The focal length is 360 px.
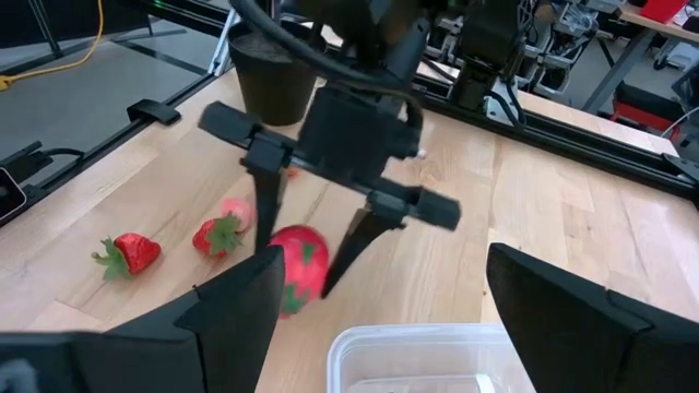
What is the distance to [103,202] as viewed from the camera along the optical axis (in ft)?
1.093

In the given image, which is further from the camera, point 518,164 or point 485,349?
point 518,164

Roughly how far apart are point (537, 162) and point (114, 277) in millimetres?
526

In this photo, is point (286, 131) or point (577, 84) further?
point (577, 84)

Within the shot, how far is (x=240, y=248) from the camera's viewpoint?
0.326m

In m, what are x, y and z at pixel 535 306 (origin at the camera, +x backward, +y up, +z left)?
(-0.081, -0.025, -0.043)

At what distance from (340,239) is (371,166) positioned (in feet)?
0.568

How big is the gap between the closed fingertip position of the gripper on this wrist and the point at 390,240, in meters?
0.256

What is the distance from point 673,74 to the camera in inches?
123.29

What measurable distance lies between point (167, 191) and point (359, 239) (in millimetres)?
227

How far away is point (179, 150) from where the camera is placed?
15.73 inches

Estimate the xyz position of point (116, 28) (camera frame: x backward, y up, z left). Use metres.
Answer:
(-2.166, 1.049, 1.451)

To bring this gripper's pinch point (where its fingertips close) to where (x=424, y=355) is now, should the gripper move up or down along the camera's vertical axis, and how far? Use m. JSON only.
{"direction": "down", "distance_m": 0.097}

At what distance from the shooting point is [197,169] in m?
0.383

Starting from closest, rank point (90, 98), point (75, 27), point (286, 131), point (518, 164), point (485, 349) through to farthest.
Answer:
point (485, 349)
point (286, 131)
point (518, 164)
point (90, 98)
point (75, 27)

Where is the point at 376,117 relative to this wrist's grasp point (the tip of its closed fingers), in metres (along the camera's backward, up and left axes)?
(-0.069, 0.059, -0.002)

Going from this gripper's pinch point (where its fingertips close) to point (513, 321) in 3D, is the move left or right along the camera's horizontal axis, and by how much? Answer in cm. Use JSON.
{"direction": "right", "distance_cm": 3.2}

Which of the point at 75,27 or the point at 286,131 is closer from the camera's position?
the point at 286,131

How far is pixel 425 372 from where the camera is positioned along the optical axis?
27.2 cm

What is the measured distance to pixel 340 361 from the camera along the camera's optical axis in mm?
226

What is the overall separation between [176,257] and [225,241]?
4.6cm

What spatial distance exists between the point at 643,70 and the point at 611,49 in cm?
44.6

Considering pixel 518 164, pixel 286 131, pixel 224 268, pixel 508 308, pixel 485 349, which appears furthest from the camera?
pixel 518 164

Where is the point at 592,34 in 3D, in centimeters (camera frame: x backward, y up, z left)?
(-167.4, 78.4, -115.8)

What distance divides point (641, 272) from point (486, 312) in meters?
0.213

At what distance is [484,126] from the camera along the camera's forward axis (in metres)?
0.539

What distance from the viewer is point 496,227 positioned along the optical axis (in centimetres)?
40.2
